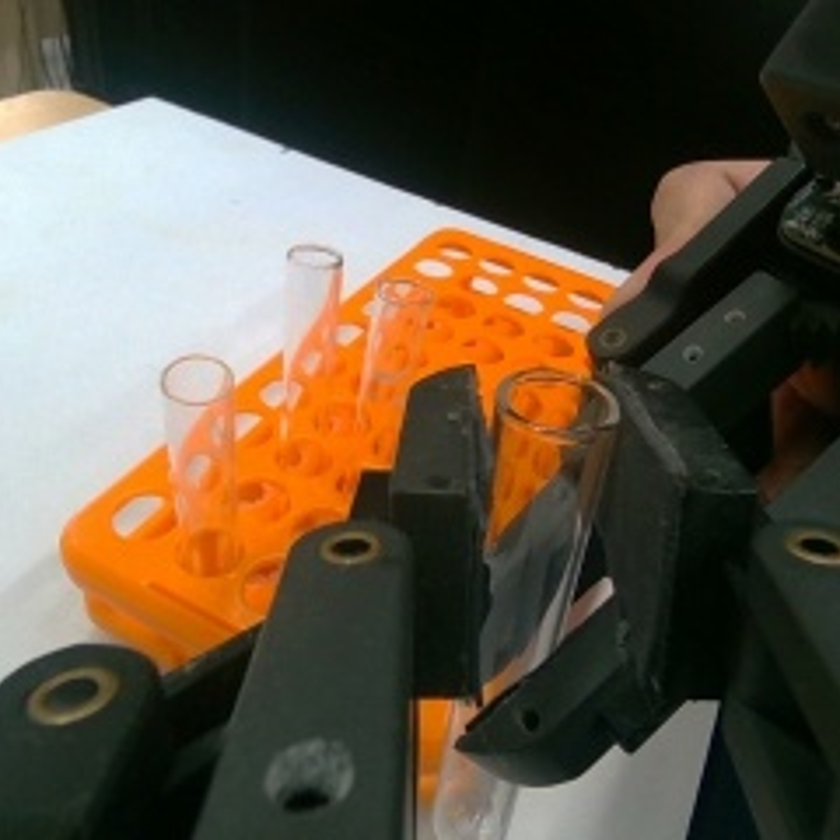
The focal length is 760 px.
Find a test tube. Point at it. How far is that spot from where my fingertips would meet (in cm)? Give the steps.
Where the fingertips would meet: pixel (528, 433), depth ≈ 11.2 cm
Test tube: pixel (197, 376), depth ≈ 16.2 cm
Forward = object depth - fingertip depth = 16.2 - 11.2 = 5.0 cm
Right of the fingertips ≈ -6.6 cm
Down from the fingertips ≈ -1.1 cm
Straight-line distance = √(forward² + right² + down²) = √(5.0² + (-6.6)² + (-1.1)²) = 8.4 cm
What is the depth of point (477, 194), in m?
1.19
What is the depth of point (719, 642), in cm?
7.9
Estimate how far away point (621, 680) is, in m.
0.11
